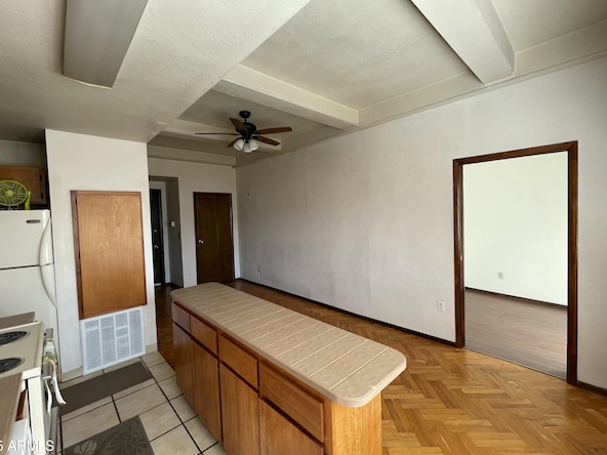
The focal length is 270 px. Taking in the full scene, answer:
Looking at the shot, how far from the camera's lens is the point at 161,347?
3129 mm

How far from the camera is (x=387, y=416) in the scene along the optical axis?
1977mm

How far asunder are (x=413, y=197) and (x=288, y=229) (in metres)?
2.31

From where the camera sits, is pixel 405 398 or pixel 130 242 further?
pixel 130 242

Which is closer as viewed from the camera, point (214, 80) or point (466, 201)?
point (214, 80)

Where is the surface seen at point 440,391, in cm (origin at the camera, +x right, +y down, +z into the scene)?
(109, 131, 221)

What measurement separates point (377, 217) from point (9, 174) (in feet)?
13.1

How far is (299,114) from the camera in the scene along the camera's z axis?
115 inches

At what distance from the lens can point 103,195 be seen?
270cm

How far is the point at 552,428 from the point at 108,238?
12.9ft

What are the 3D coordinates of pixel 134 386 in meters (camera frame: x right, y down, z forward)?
(-1.50, 1.41, 2.41)

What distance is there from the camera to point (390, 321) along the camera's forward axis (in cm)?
338

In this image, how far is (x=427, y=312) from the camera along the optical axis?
303 centimetres

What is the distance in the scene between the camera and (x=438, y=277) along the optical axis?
290 cm

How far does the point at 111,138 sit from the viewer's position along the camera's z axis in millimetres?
2744

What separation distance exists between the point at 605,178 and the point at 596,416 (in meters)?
1.66

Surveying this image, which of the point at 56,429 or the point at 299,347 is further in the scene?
the point at 56,429

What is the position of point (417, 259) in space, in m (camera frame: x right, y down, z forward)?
(1.28, 0.36, 3.05)

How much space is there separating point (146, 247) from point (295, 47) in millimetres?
2547

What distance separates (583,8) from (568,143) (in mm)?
881

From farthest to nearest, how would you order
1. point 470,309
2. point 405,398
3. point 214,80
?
1. point 470,309
2. point 405,398
3. point 214,80

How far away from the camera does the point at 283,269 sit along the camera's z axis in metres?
4.95

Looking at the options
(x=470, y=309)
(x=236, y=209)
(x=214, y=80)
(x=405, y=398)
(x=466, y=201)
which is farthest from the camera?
(x=236, y=209)
